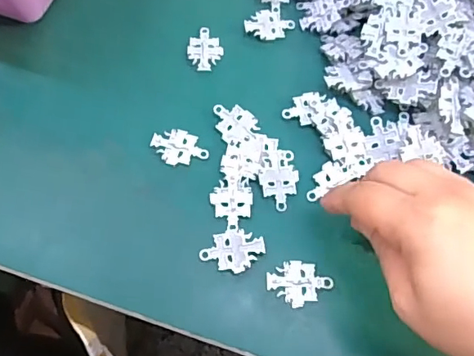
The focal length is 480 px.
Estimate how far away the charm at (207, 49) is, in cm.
35.2
